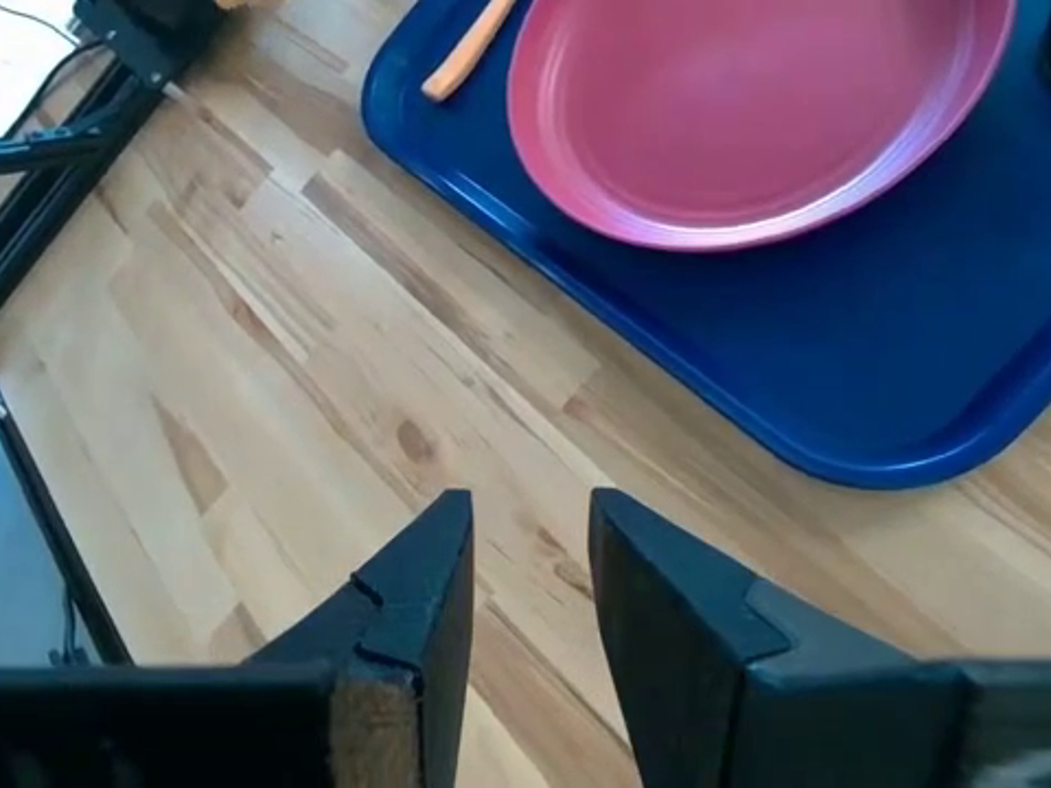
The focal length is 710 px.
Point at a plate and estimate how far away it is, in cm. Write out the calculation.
Pixel: (723, 119)
Opposite edges: (511, 125), (957, 125)
Span in the image = 957 − 511 = 446 px
True span ≈ 22.5 cm
Distance = focal length × true span ÷ span in the image = 710 × 22.5 ÷ 446 = 35.8 cm
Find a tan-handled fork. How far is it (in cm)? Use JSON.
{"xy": [445, 79], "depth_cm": 48.6}
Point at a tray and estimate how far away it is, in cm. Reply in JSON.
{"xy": [883, 338], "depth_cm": 33.9}
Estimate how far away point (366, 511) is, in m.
0.440
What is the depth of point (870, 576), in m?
0.317
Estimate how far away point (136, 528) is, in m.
0.521
